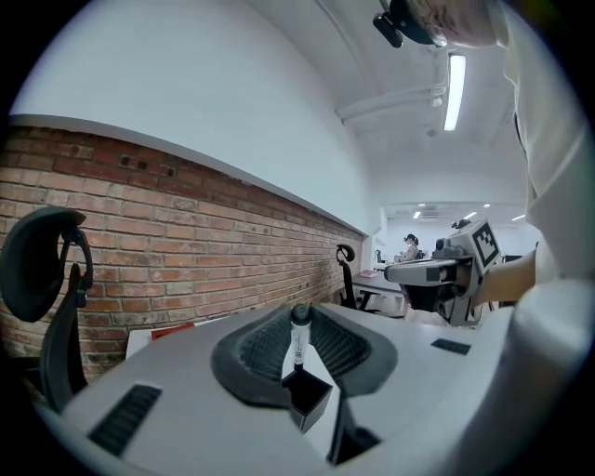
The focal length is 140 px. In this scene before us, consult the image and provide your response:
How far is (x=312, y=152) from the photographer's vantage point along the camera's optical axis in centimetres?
94.7

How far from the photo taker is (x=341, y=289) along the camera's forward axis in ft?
6.053

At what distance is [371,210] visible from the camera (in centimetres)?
265.3

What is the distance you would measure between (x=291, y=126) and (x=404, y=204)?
2.720m

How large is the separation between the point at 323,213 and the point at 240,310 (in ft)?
3.104

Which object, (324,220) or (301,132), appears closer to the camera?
(301,132)

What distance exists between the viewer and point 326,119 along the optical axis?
3.776 feet

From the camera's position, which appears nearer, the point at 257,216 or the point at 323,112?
the point at 257,216

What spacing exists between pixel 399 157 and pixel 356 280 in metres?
2.711

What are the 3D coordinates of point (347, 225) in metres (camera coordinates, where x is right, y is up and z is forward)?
(0.612, 0.141, 1.680)

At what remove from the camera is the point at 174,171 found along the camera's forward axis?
0.424 metres

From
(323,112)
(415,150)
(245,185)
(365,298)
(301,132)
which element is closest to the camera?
(245,185)

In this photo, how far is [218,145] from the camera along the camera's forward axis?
1.453 feet

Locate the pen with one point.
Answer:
(298, 346)

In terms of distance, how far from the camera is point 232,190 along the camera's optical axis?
0.638 metres

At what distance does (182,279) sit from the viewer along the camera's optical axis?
0.467 meters

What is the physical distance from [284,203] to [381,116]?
6.934 ft

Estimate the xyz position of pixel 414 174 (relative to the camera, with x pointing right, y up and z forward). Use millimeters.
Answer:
(2302, 1240, 2173)
